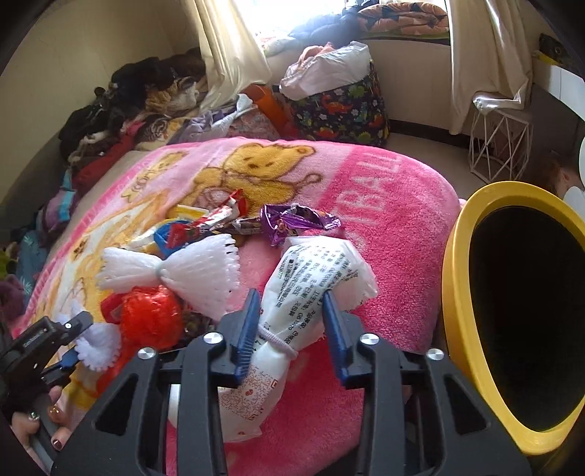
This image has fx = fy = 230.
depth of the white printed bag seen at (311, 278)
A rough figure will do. 119 millimeters
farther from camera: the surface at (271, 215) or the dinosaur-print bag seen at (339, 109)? The dinosaur-print bag seen at (339, 109)
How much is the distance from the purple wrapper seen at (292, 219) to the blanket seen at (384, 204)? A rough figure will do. 97 millimeters
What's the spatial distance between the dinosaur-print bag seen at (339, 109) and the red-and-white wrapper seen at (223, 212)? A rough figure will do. 945 millimeters
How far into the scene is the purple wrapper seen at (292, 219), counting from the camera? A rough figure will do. 191 millimeters
